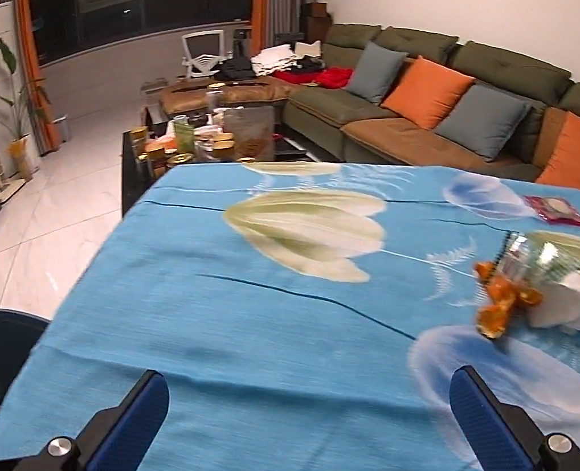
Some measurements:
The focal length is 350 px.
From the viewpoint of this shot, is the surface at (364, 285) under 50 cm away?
yep
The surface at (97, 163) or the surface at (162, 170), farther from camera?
the surface at (97, 163)
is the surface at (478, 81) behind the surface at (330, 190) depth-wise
yep
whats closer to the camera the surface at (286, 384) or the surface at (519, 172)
the surface at (286, 384)
